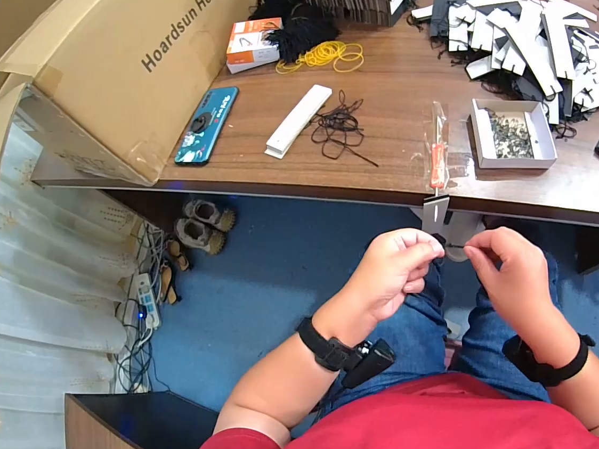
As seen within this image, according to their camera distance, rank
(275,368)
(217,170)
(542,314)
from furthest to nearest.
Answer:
(217,170) > (275,368) > (542,314)

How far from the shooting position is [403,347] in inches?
18.59

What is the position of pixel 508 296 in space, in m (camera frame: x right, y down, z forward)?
(0.197, 0.070, 0.264)

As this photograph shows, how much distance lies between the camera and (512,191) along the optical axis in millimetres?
349

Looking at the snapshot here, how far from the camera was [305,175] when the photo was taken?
43.8 cm

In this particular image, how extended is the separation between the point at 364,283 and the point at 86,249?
3.841 feet

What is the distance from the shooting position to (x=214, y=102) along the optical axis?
549 mm

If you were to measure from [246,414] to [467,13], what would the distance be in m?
0.690

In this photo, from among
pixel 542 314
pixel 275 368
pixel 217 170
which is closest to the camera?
pixel 542 314

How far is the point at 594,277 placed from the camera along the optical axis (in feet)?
2.747

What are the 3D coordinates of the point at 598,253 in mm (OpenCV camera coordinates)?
(1060, 106, 816)

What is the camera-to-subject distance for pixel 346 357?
1.063 feet

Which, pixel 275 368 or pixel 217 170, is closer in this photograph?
pixel 275 368

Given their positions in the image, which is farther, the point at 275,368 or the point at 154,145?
the point at 154,145

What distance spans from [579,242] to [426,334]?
2.843ft

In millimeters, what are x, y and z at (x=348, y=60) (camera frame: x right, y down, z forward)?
(73, -278, 505)

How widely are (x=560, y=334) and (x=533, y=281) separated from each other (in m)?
0.074

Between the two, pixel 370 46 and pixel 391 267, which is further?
pixel 370 46

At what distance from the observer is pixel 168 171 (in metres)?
0.540

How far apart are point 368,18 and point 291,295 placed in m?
0.942

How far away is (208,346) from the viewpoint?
1216 mm

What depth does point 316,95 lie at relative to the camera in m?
0.477

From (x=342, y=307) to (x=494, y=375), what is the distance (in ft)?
0.984
